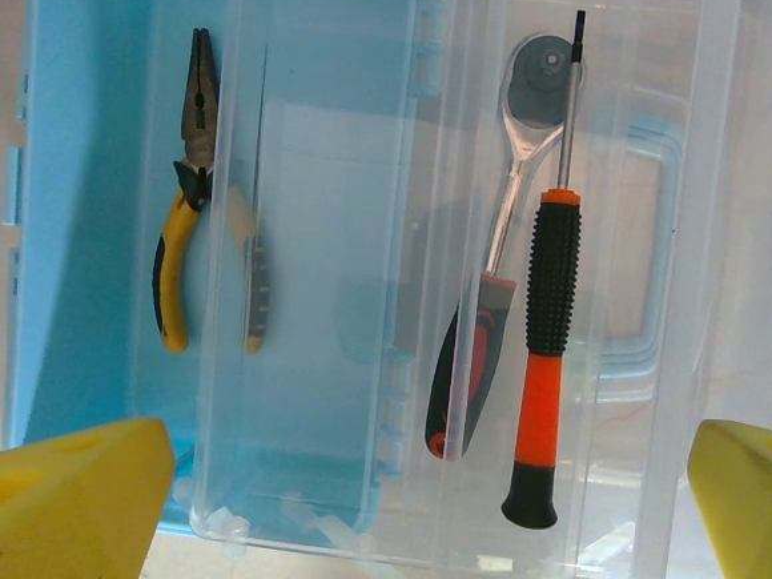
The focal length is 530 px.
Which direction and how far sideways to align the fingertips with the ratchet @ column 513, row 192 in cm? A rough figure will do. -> Best guess: 3 centimeters right.
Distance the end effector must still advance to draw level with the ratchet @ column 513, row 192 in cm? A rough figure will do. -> Around 10 centimeters forward.
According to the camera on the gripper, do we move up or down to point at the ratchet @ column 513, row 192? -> It has to go up to point at the ratchet @ column 513, row 192.
